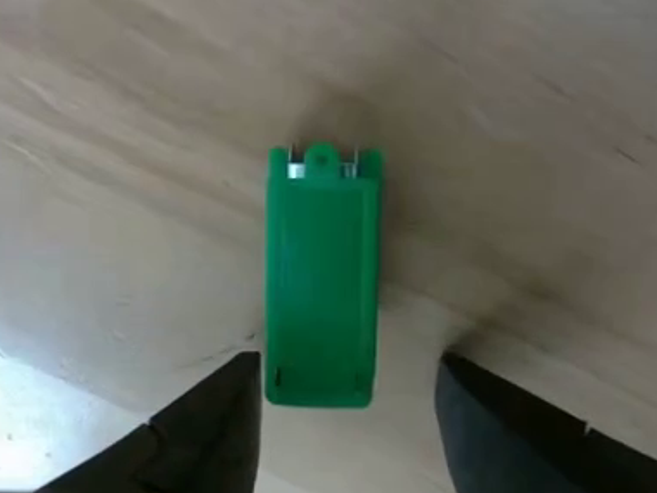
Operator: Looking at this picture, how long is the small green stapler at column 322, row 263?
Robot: About 4 cm.
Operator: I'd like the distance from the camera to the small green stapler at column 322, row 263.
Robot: Around 8 cm.
